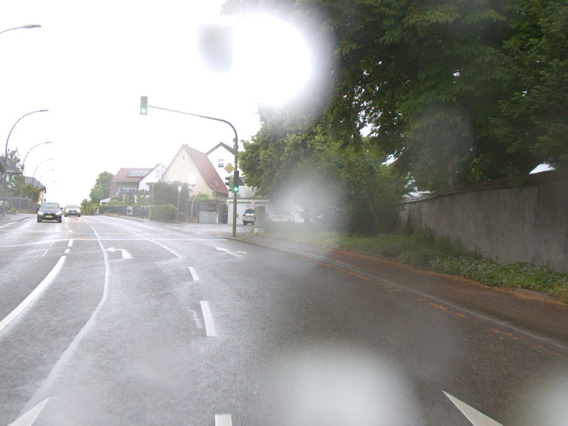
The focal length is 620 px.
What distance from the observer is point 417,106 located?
39.4 ft

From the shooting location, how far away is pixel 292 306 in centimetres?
976

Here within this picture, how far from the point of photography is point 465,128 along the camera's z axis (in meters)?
13.5

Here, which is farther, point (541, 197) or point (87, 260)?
point (87, 260)

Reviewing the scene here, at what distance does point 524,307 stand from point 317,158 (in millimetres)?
23455

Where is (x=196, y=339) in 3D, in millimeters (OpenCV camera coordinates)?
(-1024, 1417, 7290)

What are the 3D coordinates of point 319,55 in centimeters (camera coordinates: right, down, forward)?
(74, -313, 1285)

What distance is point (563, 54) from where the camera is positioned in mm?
9818

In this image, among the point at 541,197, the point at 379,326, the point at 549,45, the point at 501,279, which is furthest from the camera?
the point at 541,197

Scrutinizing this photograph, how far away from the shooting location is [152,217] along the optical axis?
58.1m

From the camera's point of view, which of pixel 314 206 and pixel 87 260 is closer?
pixel 87 260

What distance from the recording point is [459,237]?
19413 mm

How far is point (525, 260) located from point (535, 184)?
7.38 ft

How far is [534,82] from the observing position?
11.8 meters

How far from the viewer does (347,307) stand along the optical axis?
9.76 m

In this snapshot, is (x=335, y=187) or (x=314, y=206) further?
(x=314, y=206)

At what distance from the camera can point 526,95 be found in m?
10.3

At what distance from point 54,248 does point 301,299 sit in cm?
1403

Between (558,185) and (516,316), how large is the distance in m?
5.70

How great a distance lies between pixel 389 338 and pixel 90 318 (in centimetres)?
412

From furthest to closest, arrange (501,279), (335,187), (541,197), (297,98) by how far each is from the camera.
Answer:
(335,187)
(297,98)
(541,197)
(501,279)

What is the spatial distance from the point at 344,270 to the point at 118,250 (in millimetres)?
8584

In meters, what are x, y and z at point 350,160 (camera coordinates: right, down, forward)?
(2.89, -2.20, 26.90)
